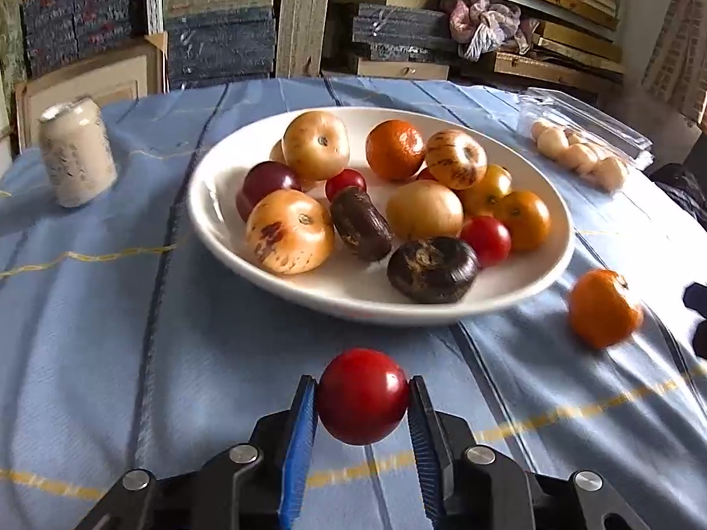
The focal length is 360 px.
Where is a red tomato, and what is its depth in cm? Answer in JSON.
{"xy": [362, 395], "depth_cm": 11.0}
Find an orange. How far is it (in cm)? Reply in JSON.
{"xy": [603, 308], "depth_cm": 16.5}
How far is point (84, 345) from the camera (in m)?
0.155
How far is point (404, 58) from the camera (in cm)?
112.0
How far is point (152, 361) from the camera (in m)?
0.156
